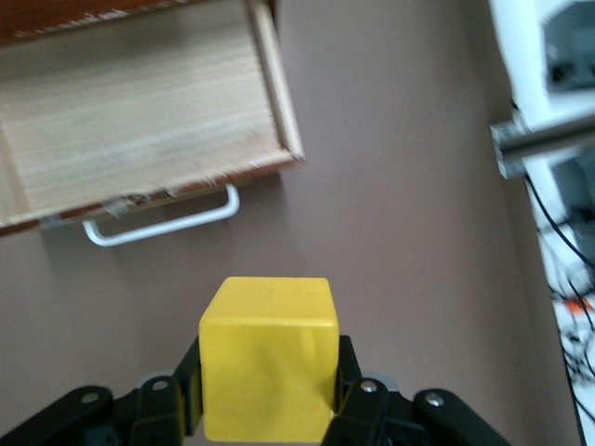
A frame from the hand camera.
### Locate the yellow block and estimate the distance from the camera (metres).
(x=268, y=367), 0.13 m

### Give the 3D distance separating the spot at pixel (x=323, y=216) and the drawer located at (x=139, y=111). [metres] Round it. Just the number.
0.28

